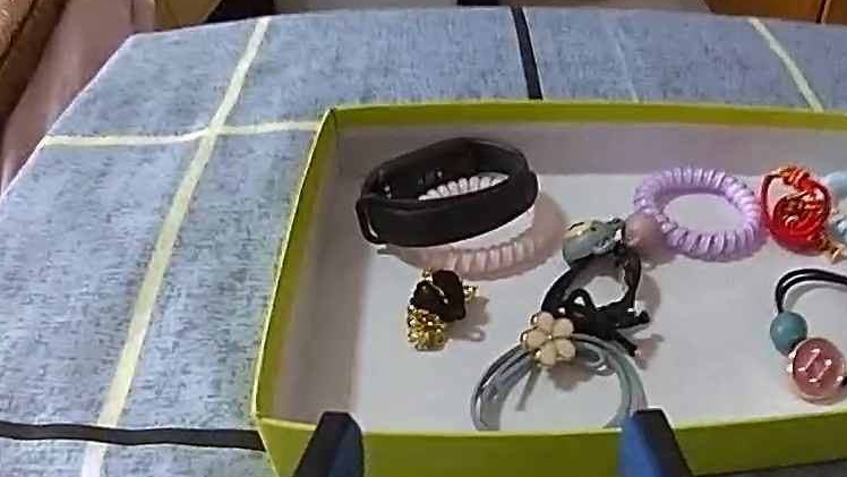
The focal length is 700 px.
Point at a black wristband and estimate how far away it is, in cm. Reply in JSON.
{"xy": [394, 213], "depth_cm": 23.6}
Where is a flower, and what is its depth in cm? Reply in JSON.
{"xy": [552, 337], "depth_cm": 20.9}
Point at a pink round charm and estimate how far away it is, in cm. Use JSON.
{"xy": [815, 367], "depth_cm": 20.5}
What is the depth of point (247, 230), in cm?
26.2
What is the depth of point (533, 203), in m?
0.253
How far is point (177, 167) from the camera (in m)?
0.291
